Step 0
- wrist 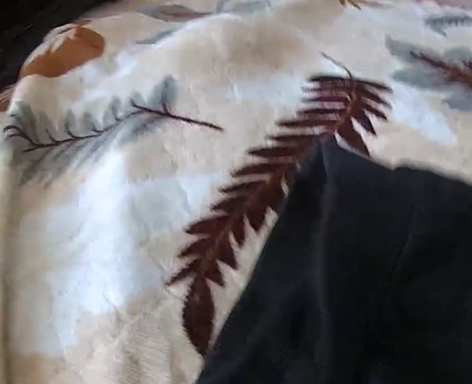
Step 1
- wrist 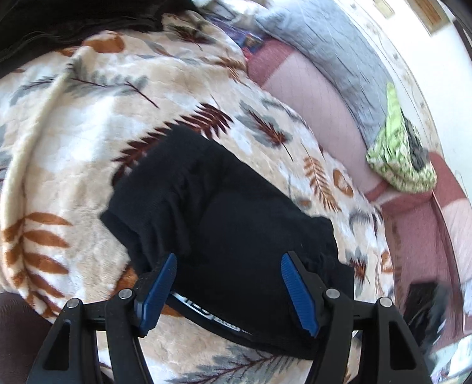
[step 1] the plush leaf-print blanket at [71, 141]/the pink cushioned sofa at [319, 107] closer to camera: The plush leaf-print blanket.
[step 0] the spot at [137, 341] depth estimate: 142 mm.
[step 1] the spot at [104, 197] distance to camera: 134 mm.
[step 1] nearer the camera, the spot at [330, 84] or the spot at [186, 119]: The spot at [186, 119].
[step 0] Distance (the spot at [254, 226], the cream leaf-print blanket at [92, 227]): 81 mm.
